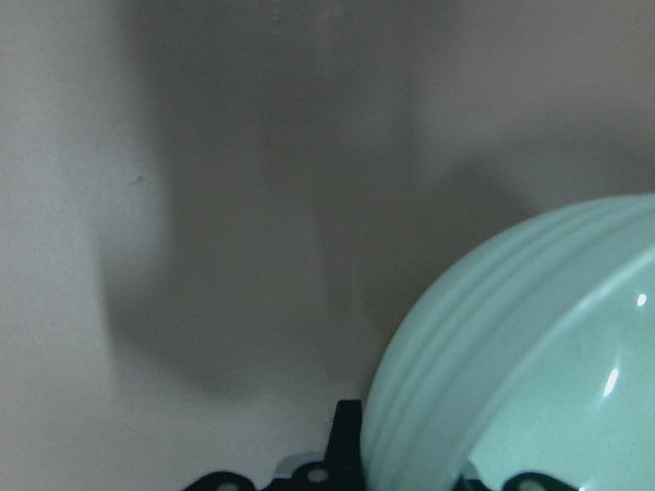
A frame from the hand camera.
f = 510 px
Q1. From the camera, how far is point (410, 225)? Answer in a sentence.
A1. The distance between the lens and point (410, 225) is 16.5 cm.

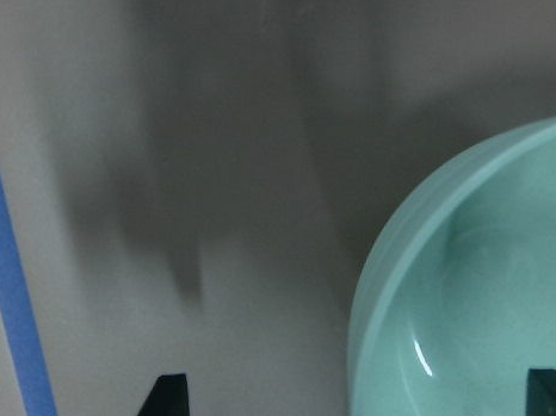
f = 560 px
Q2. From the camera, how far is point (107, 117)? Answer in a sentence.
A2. The distance between the lens and point (107, 117) is 17.5 cm.

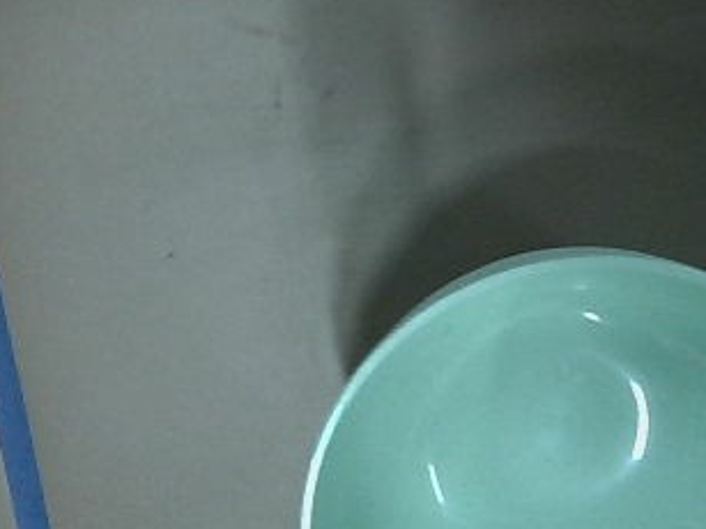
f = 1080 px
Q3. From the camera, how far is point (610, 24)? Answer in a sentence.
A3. The distance between the lens and point (610, 24) is 29.8 cm.

